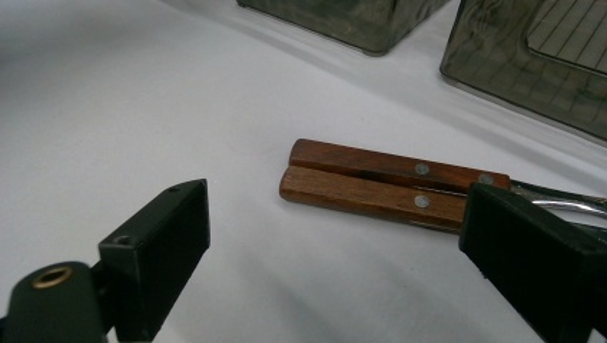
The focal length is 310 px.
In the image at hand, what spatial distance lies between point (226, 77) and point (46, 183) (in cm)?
11.7

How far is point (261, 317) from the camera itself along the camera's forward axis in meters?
0.115

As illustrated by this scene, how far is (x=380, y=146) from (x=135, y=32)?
22.6 cm

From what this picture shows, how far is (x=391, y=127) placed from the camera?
0.545 ft

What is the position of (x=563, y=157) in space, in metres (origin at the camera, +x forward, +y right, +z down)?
(0.146, 0.123, -0.006)

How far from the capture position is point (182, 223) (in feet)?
0.231

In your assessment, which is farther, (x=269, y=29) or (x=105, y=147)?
(x=269, y=29)

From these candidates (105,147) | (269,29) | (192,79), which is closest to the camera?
(105,147)

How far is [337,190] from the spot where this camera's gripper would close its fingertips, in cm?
2.3

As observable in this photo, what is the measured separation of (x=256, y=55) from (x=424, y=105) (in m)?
0.118

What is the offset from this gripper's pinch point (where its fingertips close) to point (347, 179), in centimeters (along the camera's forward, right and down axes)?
(2.5, 1.0, -0.3)

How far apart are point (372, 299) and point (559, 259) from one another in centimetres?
6.6

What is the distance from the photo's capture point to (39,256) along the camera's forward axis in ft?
0.451

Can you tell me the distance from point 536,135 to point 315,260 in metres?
0.129

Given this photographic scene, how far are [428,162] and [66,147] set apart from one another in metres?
0.196

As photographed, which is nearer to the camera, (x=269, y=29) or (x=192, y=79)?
(x=192, y=79)

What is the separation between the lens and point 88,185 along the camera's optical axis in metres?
0.160

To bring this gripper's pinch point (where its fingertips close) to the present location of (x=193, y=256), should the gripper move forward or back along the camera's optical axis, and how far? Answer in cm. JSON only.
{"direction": "back", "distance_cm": 3.7}

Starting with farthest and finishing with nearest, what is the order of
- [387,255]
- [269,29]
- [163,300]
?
[269,29] → [387,255] → [163,300]

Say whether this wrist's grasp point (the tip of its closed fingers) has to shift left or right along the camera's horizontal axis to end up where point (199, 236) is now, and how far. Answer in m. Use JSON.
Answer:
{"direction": "left", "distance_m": 0.035}

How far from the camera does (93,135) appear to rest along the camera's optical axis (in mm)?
182

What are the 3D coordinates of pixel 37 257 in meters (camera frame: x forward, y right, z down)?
(0.137, -0.117, 0.038)

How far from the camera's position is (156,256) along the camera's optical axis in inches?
2.39

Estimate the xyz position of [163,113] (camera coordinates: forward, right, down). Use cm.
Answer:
(18.8, -8.5, -3.5)

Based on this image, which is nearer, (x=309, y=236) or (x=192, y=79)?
(x=309, y=236)

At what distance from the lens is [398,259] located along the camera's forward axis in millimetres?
123

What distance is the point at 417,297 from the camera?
0.114 metres
